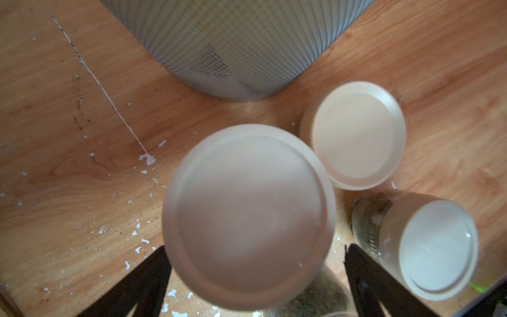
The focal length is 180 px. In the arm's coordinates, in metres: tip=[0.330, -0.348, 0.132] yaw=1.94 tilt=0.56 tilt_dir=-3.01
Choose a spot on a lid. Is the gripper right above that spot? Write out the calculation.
Lid: pixel (358, 128)
Spot straight below the gripper: (242, 207)
Gap right in the image ~ 0.084 m
Gap up in the image ~ 0.071 m
Image right, in the arm's axes = (cos(yaw), sin(yaw)) = (cos(1.94), sin(1.94)) = (-0.361, 0.933)
Image up, in the arm's axes = (-sin(yaw), cos(yaw)) = (-0.933, -0.361)
Move = gap right * image right + gap up * image up = 0.084 * (-0.361, 0.933) + 0.071 * (-0.933, -0.361) = (-0.097, 0.053) m
New position = tip + move = (0.330, -0.348) + (-0.097, 0.053) = (0.233, -0.295) m
Length of the move = sqrt((-0.097)**2 + 0.053**2) = 0.111 m
Lined up (within 0.02 m)? 0.111 >= 0.02, so no
